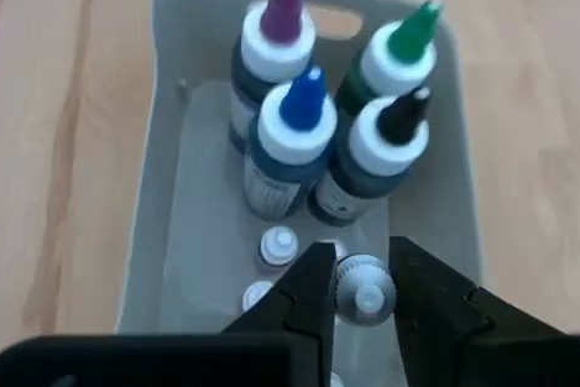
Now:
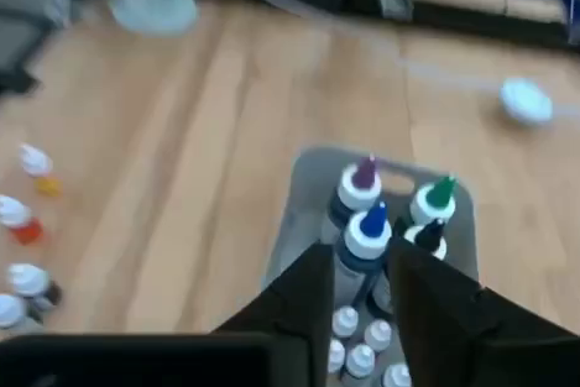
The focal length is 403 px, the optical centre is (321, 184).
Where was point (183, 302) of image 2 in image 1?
[38, 254]
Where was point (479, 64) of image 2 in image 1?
out of view
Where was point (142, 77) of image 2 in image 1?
out of view
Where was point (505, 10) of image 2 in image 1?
out of view
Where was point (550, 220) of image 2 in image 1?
[552, 83]
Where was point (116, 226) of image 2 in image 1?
out of view
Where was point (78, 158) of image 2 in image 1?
out of view
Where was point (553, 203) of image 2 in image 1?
[556, 58]
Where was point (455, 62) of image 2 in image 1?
out of view
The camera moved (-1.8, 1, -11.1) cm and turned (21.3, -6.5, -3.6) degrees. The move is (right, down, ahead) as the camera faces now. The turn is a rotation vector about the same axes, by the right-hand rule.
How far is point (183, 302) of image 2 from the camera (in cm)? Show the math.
In image 1: (38, 254)
Lens distortion: small
Corrected for the turn = (38, 254) rotated by (-21.3, 6.5, 3.6) degrees = (61, 396)
Disparity in x = 61 - 183 = -122 px
Pixels from centre = 61 - 321 = -260 px
Depth = (focal length * move right - pixels from centre * move ahead) / disparity = (403 * (-1.8) - (-260) * (-11.1)) / (-122) = (-725.4 - 2886) / (-122) = -3611.4 / (-122) = 29.6 cm
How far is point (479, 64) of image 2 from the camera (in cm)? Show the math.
In image 1: out of view, so can't triangulate
Depth ≈ 54.5 cm
